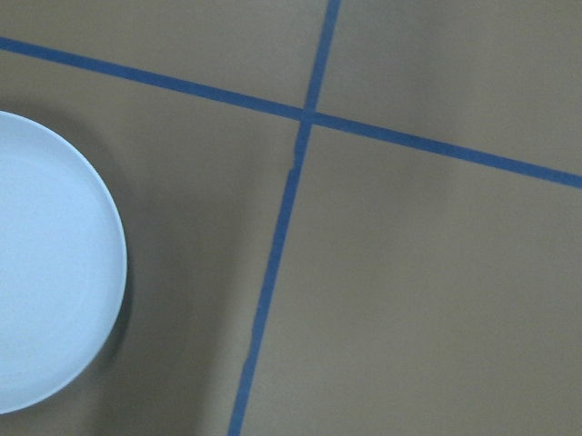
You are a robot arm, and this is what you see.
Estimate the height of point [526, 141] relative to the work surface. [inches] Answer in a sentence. It's 0.0 inches up.
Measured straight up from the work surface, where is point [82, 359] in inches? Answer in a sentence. It's 0.7 inches up.
